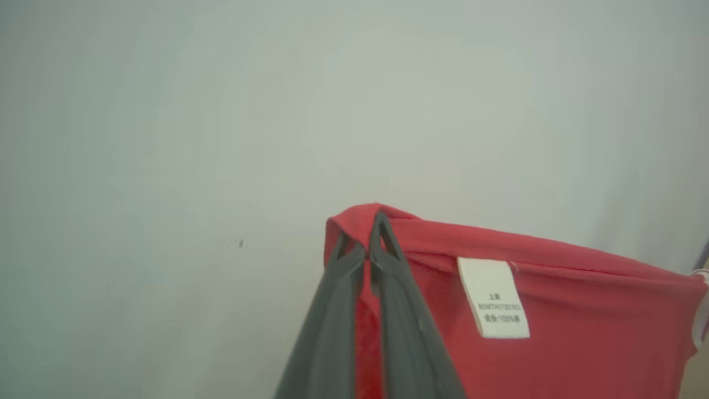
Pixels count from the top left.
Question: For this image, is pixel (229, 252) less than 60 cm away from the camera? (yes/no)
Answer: yes

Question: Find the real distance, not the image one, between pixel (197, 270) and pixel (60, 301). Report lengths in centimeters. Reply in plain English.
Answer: Close to 12.6 cm.

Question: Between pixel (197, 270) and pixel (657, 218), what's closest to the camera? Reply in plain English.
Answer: Pixel (197, 270) is nearer the lens.

